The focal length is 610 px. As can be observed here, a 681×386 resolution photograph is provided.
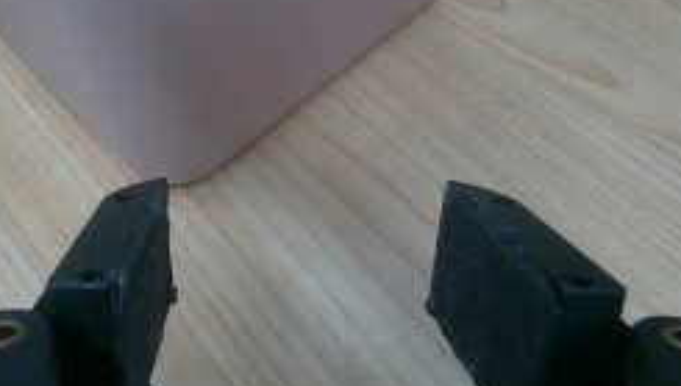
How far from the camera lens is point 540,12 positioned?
10.12 inches

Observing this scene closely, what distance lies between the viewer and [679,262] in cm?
20.8

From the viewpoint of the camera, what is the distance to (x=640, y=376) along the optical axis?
70 millimetres

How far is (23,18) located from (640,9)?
234 millimetres

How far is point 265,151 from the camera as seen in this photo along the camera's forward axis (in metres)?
0.206

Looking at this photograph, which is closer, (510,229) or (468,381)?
(510,229)

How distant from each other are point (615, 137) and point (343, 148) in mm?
97

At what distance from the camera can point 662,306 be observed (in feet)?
0.654

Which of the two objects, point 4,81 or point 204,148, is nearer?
point 204,148

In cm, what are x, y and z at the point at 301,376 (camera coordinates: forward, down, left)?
(17.1, 5.2, 1.2)

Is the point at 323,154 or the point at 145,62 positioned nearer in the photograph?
the point at 145,62

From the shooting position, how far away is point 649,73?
0.248 m

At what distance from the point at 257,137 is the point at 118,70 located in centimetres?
6.3

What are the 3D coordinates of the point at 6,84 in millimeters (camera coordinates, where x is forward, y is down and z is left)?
(205, -40, 122)

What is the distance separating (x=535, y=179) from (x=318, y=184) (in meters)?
0.073

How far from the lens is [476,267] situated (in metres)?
0.096

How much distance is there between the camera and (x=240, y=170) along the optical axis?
20.1 cm
